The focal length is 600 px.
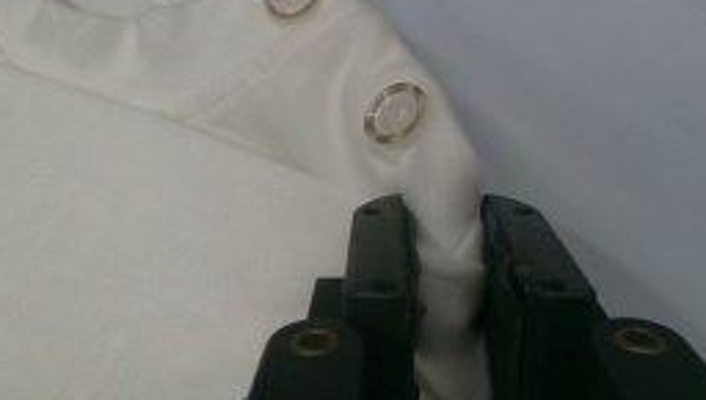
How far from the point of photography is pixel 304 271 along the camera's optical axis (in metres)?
0.094

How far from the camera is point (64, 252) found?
0.406 ft

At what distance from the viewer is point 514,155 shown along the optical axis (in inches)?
4.80

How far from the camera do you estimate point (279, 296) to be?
9.4 centimetres

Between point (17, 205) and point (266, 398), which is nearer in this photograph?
point (266, 398)

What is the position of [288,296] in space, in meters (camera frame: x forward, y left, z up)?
(0.094, 0.010, -0.015)

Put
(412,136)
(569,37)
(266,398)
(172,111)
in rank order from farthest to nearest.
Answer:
(569,37) > (172,111) > (412,136) > (266,398)

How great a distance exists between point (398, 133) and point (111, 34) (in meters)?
0.064

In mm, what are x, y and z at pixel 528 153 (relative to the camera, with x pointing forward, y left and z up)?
(122, -36, 10)

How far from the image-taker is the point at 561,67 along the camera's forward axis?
0.129m

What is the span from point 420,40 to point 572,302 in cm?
8.2

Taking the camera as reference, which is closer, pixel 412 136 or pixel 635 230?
pixel 412 136

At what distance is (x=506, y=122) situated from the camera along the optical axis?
12.5cm

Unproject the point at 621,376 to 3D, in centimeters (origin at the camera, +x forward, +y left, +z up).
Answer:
(6.2, -2.9, -1.9)

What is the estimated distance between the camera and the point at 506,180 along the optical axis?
0.120 m

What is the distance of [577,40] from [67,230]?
116 mm

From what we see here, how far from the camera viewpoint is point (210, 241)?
10.0cm

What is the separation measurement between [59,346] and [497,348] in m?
0.083

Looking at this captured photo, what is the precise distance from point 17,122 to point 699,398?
0.140 m

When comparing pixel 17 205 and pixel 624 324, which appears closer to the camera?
pixel 624 324

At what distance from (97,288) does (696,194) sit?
119mm

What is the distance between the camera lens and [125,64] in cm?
11.6

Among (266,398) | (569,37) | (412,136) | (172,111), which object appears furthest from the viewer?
(569,37)
